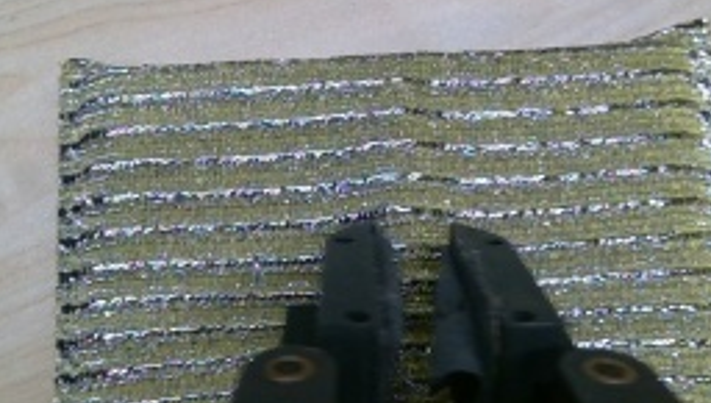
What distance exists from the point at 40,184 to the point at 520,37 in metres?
0.111

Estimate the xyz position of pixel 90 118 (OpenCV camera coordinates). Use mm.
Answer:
(-58, -18, 133)

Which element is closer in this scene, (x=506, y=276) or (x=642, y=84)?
(x=506, y=276)

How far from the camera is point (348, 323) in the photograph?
75mm

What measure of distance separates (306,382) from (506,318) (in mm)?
27

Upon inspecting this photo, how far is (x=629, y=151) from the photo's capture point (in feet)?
0.420

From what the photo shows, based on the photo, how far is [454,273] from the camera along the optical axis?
0.313 ft

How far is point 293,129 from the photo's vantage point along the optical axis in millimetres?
115

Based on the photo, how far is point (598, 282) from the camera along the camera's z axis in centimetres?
11.4

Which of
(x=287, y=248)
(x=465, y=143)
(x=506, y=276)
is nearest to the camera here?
(x=506, y=276)

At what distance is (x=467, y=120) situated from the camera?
0.130 m

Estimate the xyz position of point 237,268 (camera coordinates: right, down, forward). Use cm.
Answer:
(-2.1, 1.2, 10.6)

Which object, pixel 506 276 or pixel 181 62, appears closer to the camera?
pixel 506 276

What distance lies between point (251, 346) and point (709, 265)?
92mm

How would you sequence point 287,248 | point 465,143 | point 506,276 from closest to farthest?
point 506,276 < point 287,248 < point 465,143

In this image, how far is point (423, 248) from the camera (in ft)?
0.344

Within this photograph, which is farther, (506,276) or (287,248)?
(287,248)

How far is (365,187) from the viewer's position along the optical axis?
0.110 meters

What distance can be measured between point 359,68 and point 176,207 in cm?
5.1

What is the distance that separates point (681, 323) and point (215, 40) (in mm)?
116

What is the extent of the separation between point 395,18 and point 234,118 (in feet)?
0.156

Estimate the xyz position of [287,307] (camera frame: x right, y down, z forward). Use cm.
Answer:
(-1.2, 1.8, 10.3)

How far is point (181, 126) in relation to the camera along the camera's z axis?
0.116 metres
